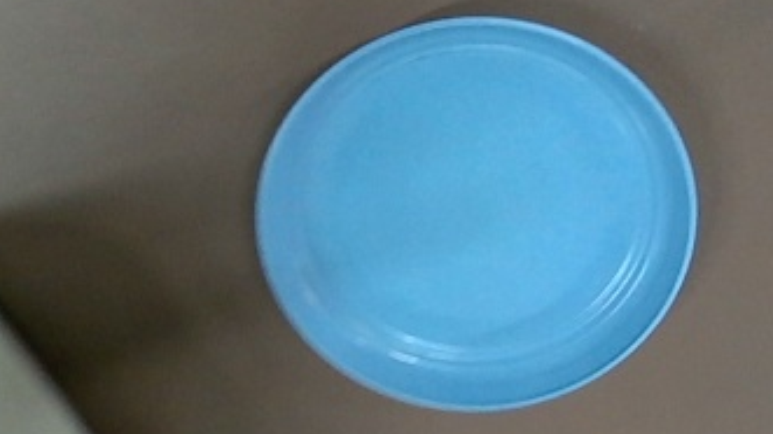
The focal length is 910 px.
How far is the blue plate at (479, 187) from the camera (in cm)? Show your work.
Real span ≈ 19.9 cm
Edges: (258, 214), (694, 214)
Span in the image = 694 - 258 = 436 px
Depth = focal length × real span / span in the image = 910 × 19.9 / 436 = 41.5 cm
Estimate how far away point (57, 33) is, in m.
0.405
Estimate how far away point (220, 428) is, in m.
0.494
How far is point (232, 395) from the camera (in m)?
0.484
